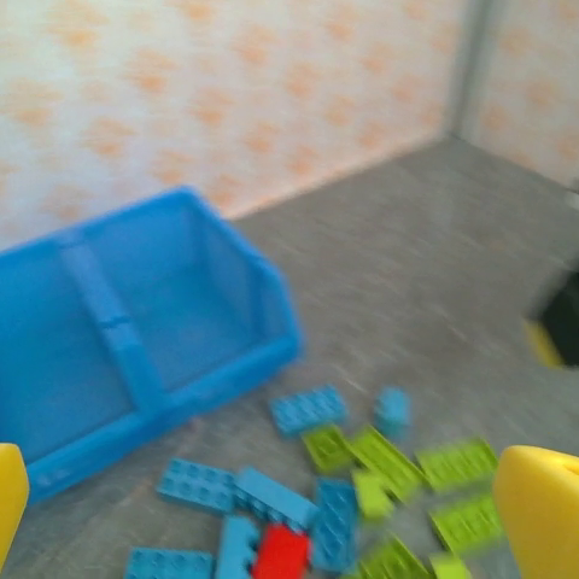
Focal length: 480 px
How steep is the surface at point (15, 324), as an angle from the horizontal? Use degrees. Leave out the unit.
86
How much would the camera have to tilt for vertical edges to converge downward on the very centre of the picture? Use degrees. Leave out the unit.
47
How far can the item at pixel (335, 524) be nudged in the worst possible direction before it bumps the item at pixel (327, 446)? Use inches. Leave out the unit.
0.4
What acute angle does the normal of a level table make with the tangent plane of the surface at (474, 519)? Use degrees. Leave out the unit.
86
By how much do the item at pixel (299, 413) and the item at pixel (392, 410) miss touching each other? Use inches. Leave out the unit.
1.0
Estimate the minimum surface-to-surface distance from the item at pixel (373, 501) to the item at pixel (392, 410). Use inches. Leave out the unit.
1.9
